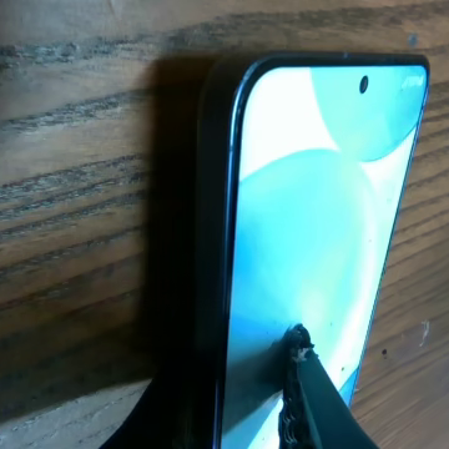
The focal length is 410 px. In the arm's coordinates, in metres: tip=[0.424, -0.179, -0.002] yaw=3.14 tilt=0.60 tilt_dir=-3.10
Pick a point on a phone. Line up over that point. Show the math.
Phone: at (312, 114)
Spot straight below the gripper: (218, 368)
Gap right in the image ≈ 0.017 m
Gap up in the image ≈ 0.058 m
Image right, in the arm's axes = (cos(yaw), sin(yaw)) = (cos(3.14), sin(3.14)) = (-1.000, 0.002)
Image up, in the arm's axes = (-sin(yaw), cos(yaw)) = (-0.002, -1.000)
Move = gap right × image right + gap up × image up = 0.017 × (-1.000, 0.002) + 0.058 × (-0.002, -1.000) = (-0.017, -0.058) m
New position = tip + move = (0.424, -0.179) + (-0.017, -0.058) = (0.407, -0.237) m
Distance to move = √((-0.017)² + (-0.058)²) = 0.060 m
Lined up to begin with (within 0.02 m)? 0.060 ≥ 0.02, so no
